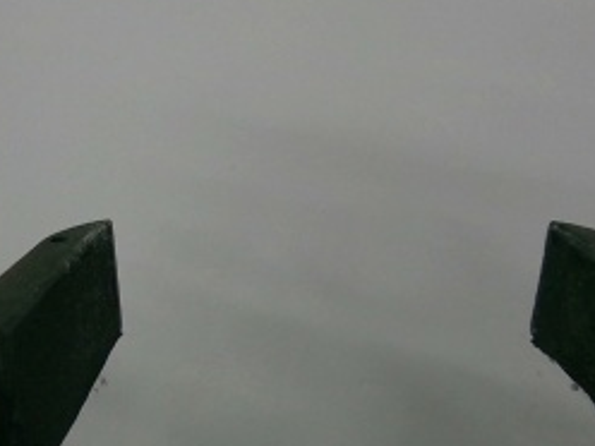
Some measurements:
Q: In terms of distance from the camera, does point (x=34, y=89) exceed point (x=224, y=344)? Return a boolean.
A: true
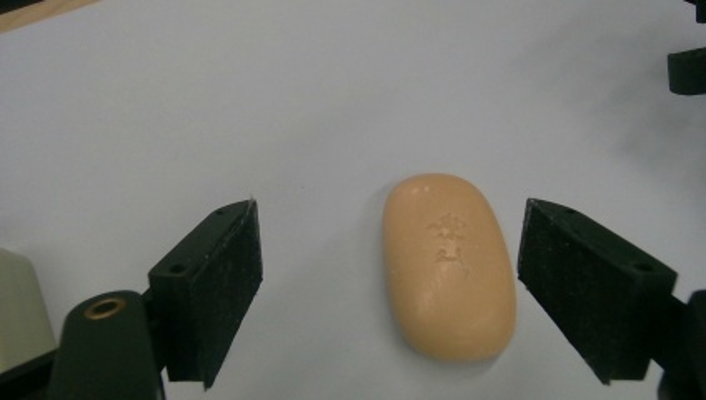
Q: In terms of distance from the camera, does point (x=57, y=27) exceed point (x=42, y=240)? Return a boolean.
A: true
